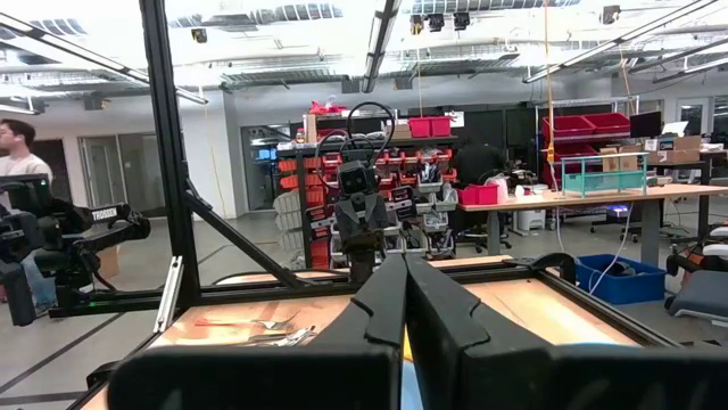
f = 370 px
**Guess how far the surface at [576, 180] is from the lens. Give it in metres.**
2.72 m.

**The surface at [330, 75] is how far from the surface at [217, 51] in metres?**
1.50 m.

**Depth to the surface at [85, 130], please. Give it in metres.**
4.98 m.

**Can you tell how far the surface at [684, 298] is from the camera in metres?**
1.78 m.

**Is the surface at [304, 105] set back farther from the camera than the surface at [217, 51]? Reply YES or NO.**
YES.

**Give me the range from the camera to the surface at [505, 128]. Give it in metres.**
4.84 m.

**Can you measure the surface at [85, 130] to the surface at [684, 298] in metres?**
6.44 m.

